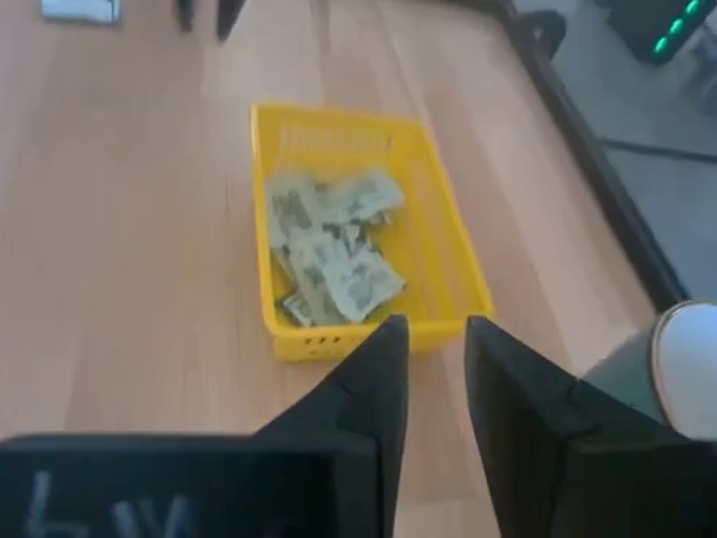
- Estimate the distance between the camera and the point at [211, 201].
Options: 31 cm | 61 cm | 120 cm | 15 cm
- 31 cm
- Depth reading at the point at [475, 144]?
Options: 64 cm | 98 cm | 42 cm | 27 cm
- 42 cm
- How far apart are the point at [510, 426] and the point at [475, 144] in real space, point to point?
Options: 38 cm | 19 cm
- 38 cm
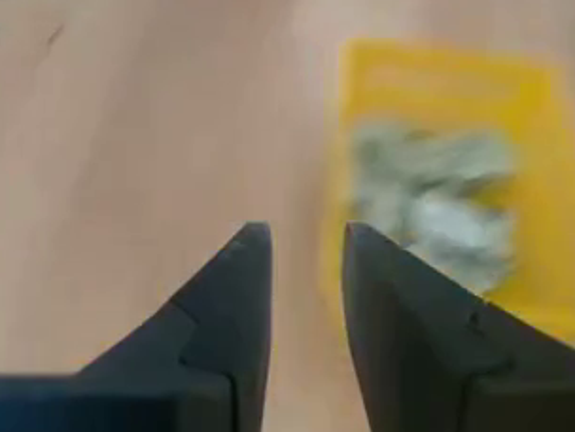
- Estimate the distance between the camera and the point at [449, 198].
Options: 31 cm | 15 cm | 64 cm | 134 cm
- 31 cm
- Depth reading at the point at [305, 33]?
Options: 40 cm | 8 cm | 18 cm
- 40 cm
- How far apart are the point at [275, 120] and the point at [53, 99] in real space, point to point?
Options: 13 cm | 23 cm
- 13 cm
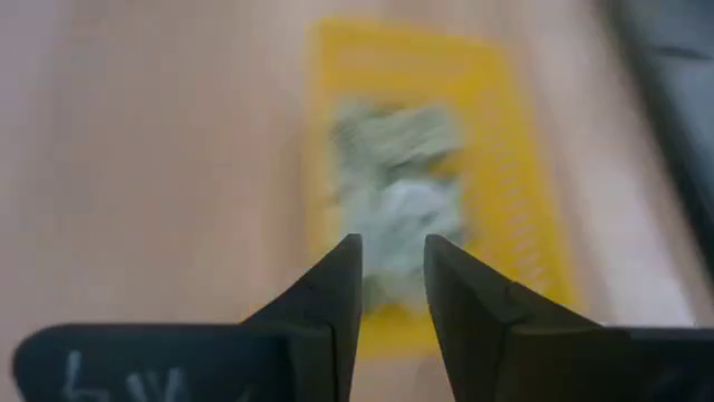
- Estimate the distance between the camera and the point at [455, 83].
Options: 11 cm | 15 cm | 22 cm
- 22 cm
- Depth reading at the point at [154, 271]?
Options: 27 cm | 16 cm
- 16 cm
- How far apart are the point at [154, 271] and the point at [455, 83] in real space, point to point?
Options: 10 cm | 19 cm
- 19 cm
